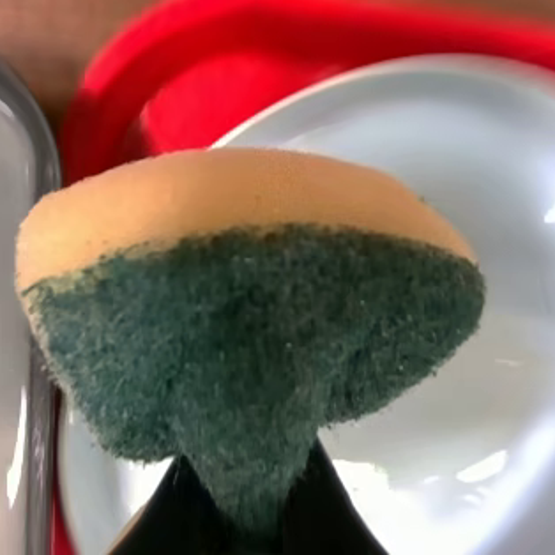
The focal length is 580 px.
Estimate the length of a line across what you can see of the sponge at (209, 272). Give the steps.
Real span ~ 4.7 cm
Edge pixels: (107, 174), (359, 416)
Apparent span = sqrt((359 - 107)**2 + (416 - 174)**2) = 349 px
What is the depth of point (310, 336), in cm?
6.6
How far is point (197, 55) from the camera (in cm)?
13.6
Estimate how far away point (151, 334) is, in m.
0.064
